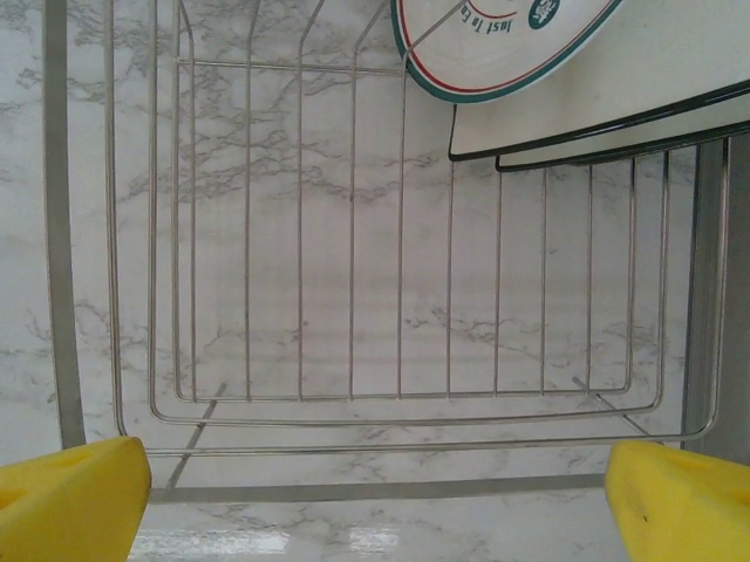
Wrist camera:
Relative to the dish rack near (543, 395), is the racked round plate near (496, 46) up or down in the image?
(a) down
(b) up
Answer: b
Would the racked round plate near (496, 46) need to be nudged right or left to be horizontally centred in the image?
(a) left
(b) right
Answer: a
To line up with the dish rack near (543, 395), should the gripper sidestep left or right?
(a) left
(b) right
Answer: b
